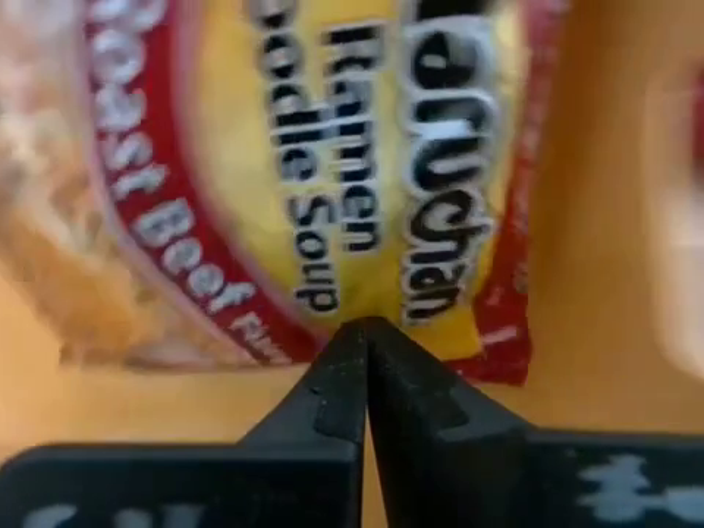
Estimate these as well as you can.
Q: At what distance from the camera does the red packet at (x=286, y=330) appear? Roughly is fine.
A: Around 0.11 m.
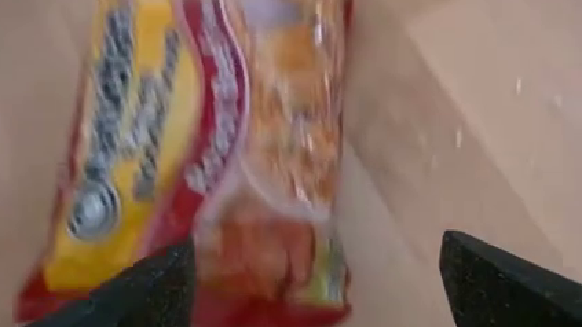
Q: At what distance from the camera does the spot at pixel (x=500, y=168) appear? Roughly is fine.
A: Around 0.19 m.
